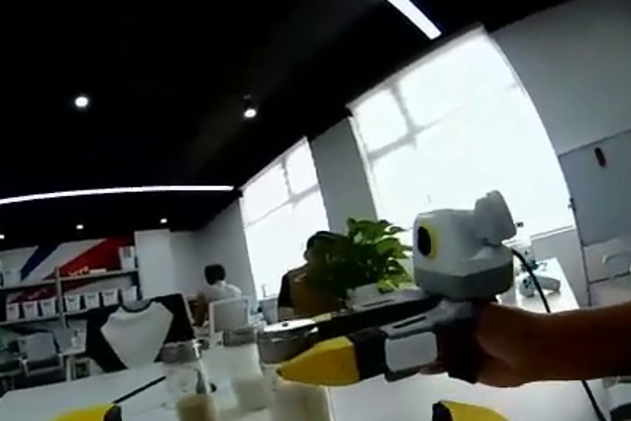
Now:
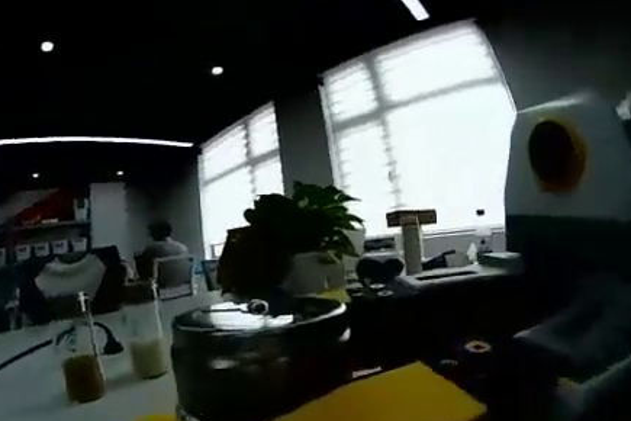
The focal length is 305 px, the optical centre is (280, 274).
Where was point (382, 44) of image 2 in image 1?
[401, 67]
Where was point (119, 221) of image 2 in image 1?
[168, 267]
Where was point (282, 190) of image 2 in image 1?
[327, 226]
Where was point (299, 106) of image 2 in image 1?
[332, 140]
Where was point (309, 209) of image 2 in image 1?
[364, 244]
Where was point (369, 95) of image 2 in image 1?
[398, 120]
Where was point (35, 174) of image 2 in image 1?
[79, 226]
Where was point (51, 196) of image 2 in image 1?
[97, 247]
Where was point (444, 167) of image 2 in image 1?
[479, 183]
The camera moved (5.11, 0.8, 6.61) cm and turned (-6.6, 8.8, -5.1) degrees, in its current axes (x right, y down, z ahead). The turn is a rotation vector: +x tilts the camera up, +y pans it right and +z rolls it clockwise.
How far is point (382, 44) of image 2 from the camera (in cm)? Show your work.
Same point in image 1: (401, 67)
Lens distortion: too large to triangulate
Depth by eye ≈ 206.7 cm
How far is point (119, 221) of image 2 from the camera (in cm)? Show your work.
Same point in image 1: (168, 267)
Lens distortion: too large to triangulate
Depth by eye ≈ 466.3 cm
